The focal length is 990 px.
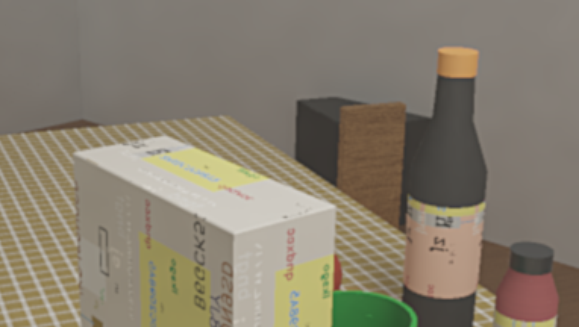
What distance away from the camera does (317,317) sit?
0.503 m

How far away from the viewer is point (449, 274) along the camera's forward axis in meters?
0.771

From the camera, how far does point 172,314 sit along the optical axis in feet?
1.675

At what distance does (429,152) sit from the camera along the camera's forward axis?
0.756 m

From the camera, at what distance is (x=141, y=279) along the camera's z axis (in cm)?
53.0

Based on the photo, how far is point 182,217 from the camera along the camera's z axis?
486mm

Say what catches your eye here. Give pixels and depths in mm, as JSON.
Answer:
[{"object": "bottle", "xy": [446, 208], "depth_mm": 754}]
